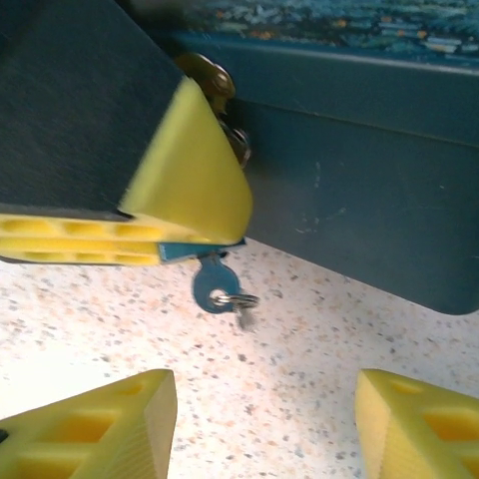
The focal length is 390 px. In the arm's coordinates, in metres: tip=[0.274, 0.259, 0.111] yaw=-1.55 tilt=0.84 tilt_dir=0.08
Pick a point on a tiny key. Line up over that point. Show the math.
Tiny key: pixel (210, 284)
Where the gripper would land: (277, 392)
Offset right in the image ≈ -0.015 m
Offset up in the image ≈ 0.028 m
Image right, in the arm's axes = (cos(yaw), sin(yaw)) = (cos(-1.55), sin(-1.55)) = (0.021, -1.000)
Image up, in the arm's axes = (-sin(yaw), cos(yaw)) = (1.000, 0.021)
Move = offset right × image right + offset up × image up = -0.015 × (0.021, -1.000) + 0.028 × (1.000, 0.021) = (0.028, 0.016) m
Goal = tip + move = (0.274, 0.259) + (0.028, 0.016) = (0.302, 0.275) m
Distance to move = √(0.028² + 0.016²) = 0.032 m
Lined up already (within 0.02 m)? 0.032 ≥ 0.02, so no
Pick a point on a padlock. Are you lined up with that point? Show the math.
Padlock: pixel (184, 250)
Where the gripper would land: (277, 392)
Offset right in the image ≈ -0.021 m
Offset up in the image ≈ 0.034 m
Image right, in the arm's axes = (cos(yaw), sin(yaw)) = (cos(-1.55), sin(-1.55)) = (0.021, -1.000)
Image up, in the arm's axes = (-sin(yaw), cos(yaw)) = (1.000, 0.021)
Move = offset right × image right + offset up × image up = -0.021 × (0.021, -1.000) + 0.034 × (1.000, 0.021) = (0.034, 0.022) m
Goal = tip + move = (0.274, 0.259) + (0.034, 0.022) = (0.308, 0.281) m
Distance to move = √(0.034² + 0.022²) = 0.040 m
Lined up (within 0.02 m)? 0.040 ≥ 0.02, so no
